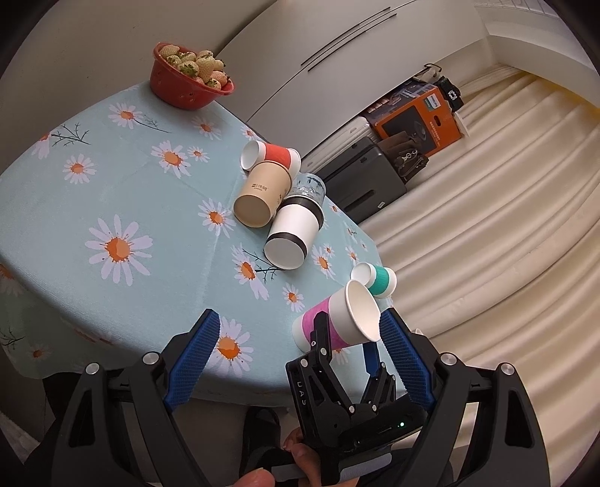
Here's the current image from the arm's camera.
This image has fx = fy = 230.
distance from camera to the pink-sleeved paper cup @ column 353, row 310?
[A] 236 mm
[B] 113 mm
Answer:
[A]
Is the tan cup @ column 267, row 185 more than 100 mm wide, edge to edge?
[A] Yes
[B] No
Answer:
[B]
